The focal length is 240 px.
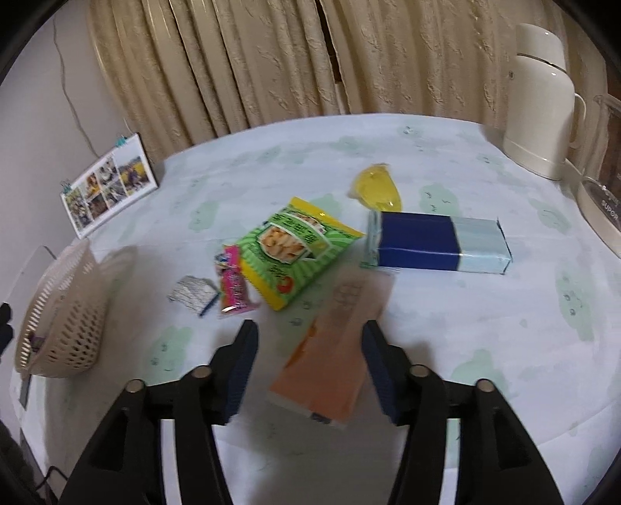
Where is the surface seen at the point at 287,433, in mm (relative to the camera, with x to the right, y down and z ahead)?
(-12, 93, 107)

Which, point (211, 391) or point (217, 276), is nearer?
point (211, 391)

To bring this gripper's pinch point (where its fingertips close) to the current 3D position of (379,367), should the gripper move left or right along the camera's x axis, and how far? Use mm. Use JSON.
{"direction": "right", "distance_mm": 27}

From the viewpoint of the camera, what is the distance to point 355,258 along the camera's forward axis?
7.15 inches

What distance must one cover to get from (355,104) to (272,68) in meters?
0.342

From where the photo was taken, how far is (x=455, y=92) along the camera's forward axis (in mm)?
577

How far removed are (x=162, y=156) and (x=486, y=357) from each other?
4.508 ft

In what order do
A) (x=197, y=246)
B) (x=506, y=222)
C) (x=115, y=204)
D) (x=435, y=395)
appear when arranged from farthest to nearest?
(x=115, y=204), (x=197, y=246), (x=506, y=222), (x=435, y=395)

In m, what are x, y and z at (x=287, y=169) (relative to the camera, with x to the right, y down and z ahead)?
(-0.030, -0.132, 0.314)

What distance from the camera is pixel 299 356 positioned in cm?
12.4

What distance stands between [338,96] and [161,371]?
877 millimetres

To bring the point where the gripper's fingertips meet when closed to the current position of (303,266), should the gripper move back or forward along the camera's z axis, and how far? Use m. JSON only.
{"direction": "forward", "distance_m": 0.044}

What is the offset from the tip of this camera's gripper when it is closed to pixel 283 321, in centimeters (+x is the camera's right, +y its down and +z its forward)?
(-1.8, 0.3, 2.8)

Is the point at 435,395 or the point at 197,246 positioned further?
the point at 197,246

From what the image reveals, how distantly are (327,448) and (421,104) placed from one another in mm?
955

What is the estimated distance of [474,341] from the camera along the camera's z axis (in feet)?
0.378

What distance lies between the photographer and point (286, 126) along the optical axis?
38.8 cm

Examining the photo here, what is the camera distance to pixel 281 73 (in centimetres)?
66.7

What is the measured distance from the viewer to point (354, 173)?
27.2cm

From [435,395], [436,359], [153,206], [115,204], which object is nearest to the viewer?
[435,395]

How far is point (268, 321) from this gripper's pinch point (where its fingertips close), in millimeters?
42

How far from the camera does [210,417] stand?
5.9 cm

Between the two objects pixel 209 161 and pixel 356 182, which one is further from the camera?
pixel 209 161

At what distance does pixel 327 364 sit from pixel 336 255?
8.5 centimetres

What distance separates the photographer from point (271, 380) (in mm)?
131

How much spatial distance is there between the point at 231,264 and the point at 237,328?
55 mm

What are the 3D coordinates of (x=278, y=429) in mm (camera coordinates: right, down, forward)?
(-17, 93, 109)
